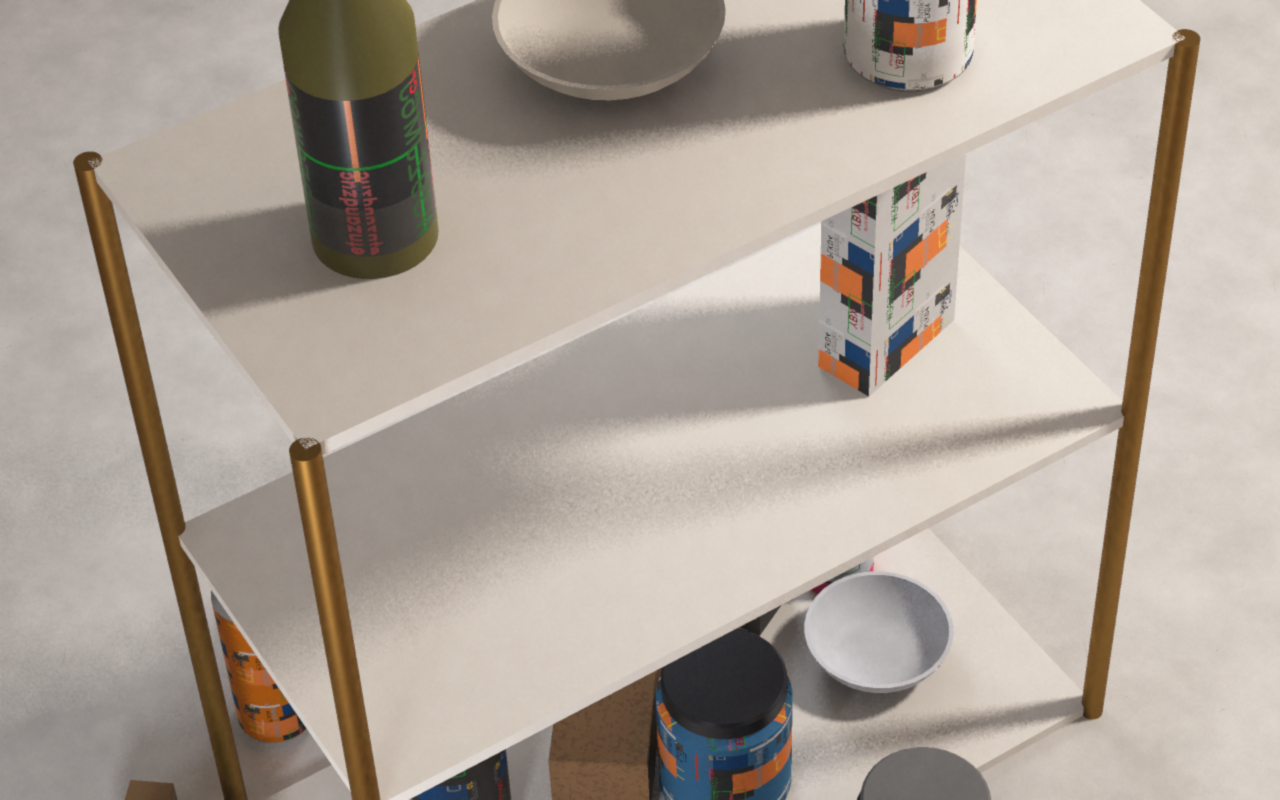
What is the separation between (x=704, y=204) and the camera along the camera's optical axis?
137.8 centimetres

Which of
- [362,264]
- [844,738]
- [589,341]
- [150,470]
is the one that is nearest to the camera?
[362,264]

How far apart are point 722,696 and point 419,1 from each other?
874 millimetres

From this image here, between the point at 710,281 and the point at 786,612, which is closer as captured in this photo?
the point at 710,281

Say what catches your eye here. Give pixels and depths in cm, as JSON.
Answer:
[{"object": "bowl", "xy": [879, 631], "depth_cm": 190.3}, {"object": "box", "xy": [889, 276], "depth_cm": 161.4}]

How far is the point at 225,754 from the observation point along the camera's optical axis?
5.795 ft

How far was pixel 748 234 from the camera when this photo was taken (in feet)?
4.472

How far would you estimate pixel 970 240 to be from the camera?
2.178 meters

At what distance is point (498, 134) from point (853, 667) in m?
0.598

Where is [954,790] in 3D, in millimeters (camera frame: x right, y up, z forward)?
(190, -235, 1709)

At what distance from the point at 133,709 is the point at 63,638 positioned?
83 mm

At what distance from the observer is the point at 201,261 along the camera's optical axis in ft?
4.469

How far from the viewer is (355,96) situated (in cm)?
126.7

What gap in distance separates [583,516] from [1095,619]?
37.4 centimetres

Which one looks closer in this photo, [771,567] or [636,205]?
[636,205]

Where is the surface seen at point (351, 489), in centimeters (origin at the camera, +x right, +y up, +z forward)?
(-16.6, -5.2, 163.5)

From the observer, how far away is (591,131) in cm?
141.8

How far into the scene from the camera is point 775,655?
5.763 ft
